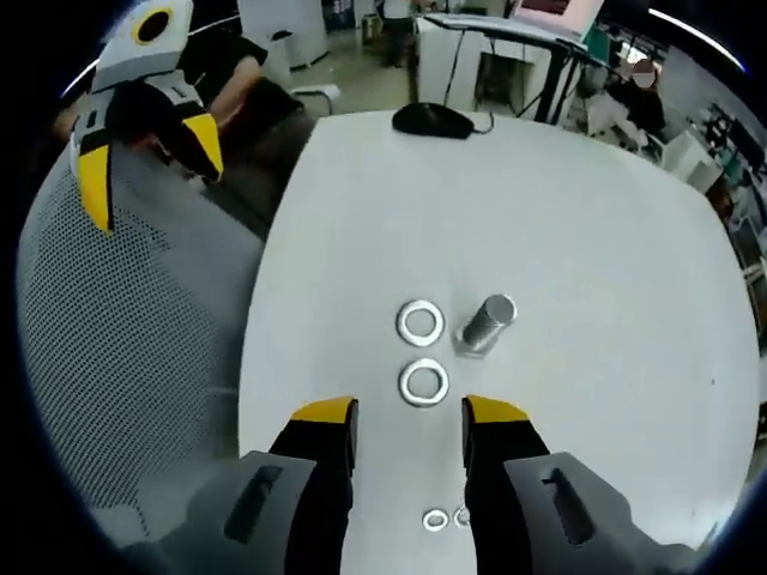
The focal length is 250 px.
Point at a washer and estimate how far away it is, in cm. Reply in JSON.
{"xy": [416, 306], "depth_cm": 19.4}
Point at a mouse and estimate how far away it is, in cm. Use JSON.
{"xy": [422, 119], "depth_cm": 28.3}
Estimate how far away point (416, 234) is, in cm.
22.5
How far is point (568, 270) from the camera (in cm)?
20.4
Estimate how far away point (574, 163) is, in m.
0.282
